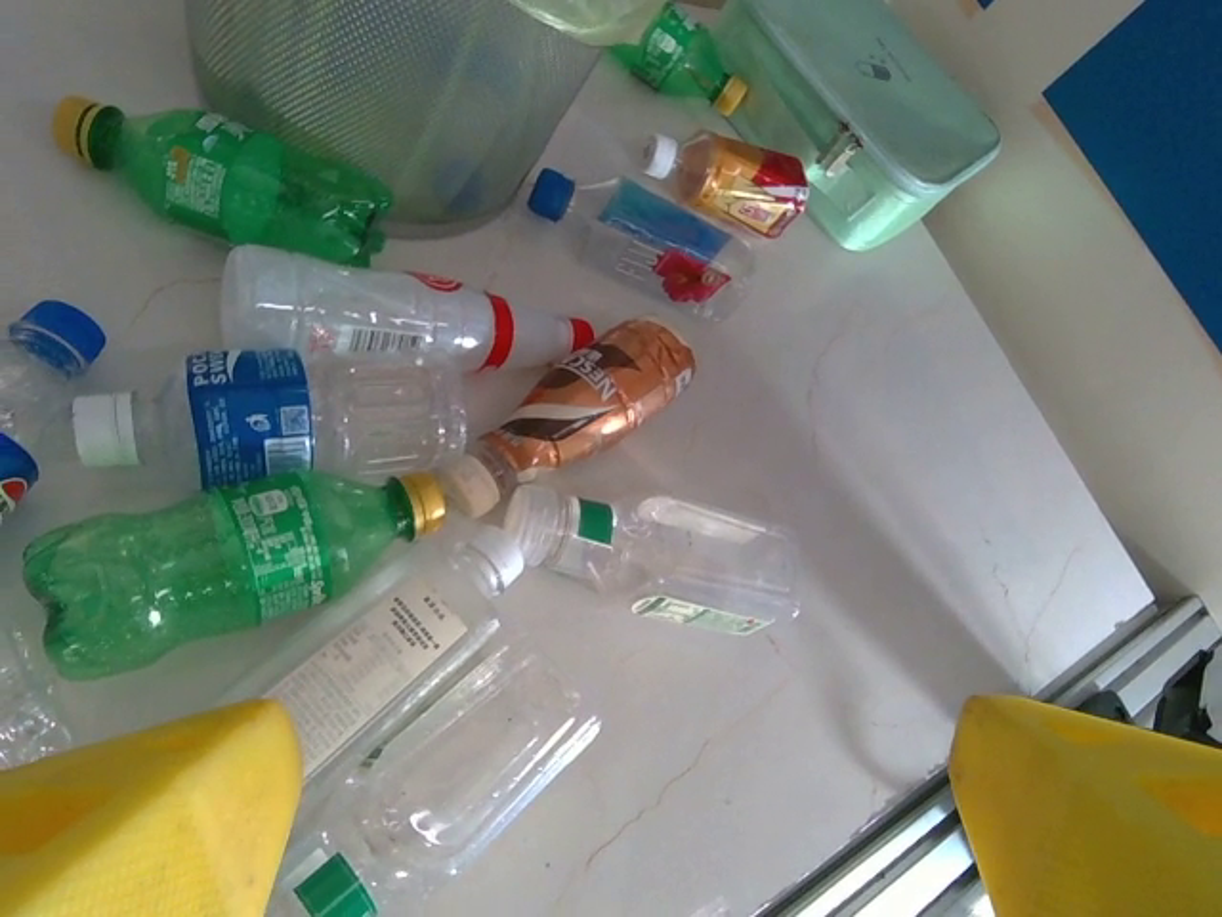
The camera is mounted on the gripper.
Hmm, which would you say is smaller in real life, the green bottle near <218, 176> or the green label near <273, 514>?
Answer:
The green label
If the robot picked up the white label near <337, 692> and set it down at the blue cap near <554, 190>, would the object move farther from the camera or closer to the camera?
Answer:
Farther
The green bottle doesn't move. Which direction in the frame, up or down, does the white label near <337, 692> have to travel to reach it?
Answer:
Up
Which horizontal direction does the white label near <337, 692> take toward the blue cap near <554, 190> in this image, right or left?
Answer:
Right
